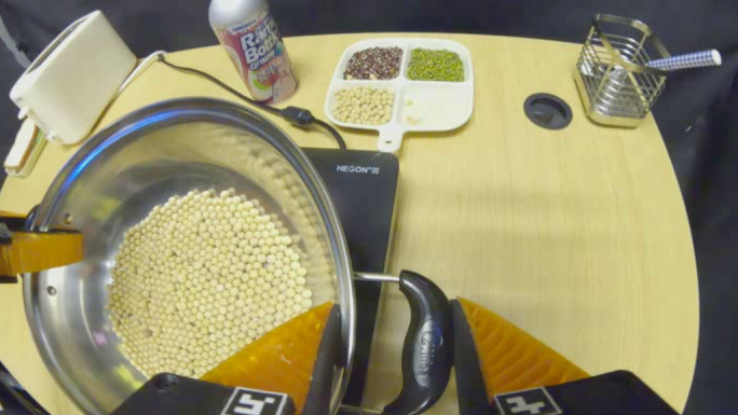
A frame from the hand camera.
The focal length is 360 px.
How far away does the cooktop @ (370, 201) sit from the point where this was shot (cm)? Approximately 25.7 cm.
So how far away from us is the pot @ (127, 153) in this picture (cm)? Approximately 20.7 cm.
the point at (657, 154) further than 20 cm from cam Yes.
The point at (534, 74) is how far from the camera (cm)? Approximately 34.2 cm.
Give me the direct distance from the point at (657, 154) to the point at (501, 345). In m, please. Approximately 0.322 m.
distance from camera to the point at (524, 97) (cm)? Approximately 32.9 cm.
